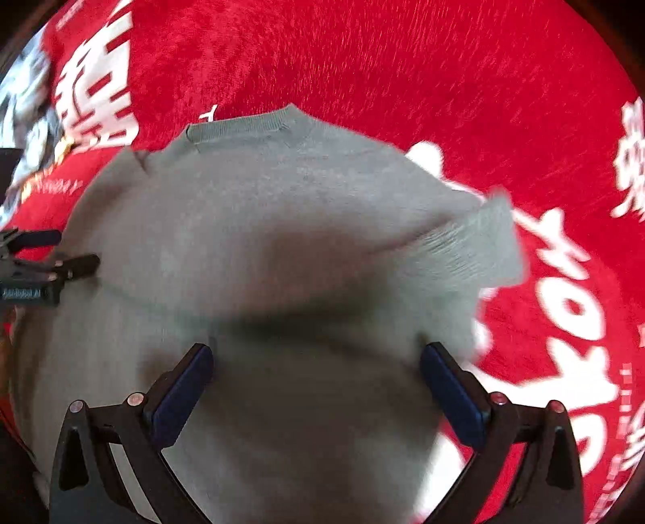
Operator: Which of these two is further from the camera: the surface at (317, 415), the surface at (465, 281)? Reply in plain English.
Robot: The surface at (465, 281) is deeper.
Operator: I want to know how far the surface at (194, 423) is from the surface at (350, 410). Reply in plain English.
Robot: 7.6 centimetres
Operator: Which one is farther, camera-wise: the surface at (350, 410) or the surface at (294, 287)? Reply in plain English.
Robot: The farther one is the surface at (294, 287).
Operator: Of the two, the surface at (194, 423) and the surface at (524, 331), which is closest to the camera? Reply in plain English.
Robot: Looks like the surface at (194, 423).
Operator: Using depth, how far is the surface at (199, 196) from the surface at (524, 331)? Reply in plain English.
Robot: It comes to 27.3 centimetres.
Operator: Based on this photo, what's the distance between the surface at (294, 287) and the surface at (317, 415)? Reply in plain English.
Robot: 6.4 centimetres or so.
